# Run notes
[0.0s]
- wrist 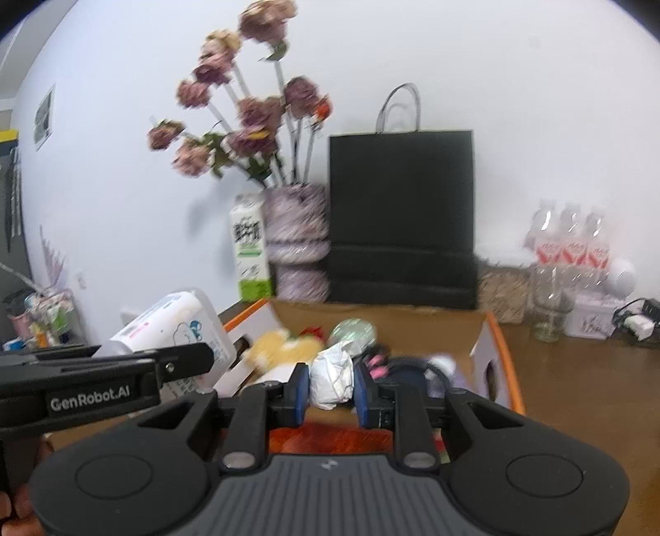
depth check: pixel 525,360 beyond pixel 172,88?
no
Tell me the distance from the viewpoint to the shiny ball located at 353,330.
approximately 38.4 cm
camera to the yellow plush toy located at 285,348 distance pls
approximately 35.3 cm
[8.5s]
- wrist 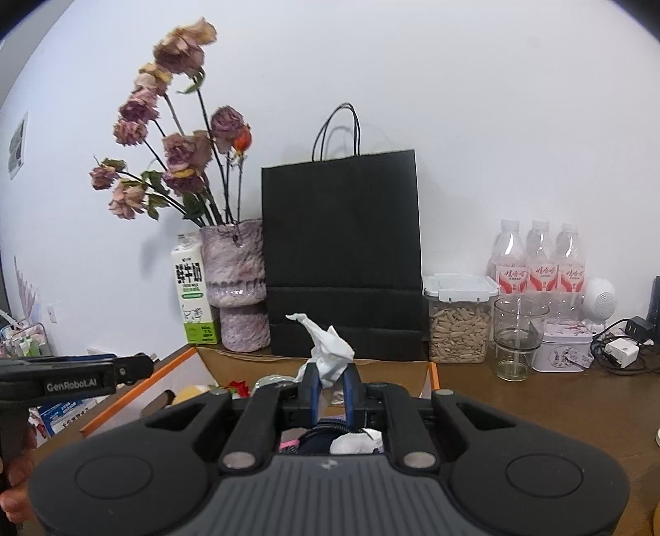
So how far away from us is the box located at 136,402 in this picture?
approximately 29.3 cm
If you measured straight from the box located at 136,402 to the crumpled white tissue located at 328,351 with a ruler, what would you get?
approximately 29.7 cm
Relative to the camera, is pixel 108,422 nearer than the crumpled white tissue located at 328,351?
no
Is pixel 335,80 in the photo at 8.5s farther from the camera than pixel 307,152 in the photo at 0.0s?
no
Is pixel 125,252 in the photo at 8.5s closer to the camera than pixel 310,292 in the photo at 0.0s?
no
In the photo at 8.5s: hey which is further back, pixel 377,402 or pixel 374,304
pixel 374,304
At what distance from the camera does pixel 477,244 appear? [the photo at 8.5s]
approximately 50.0 cm
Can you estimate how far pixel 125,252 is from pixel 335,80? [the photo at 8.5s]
approximately 73.7 cm
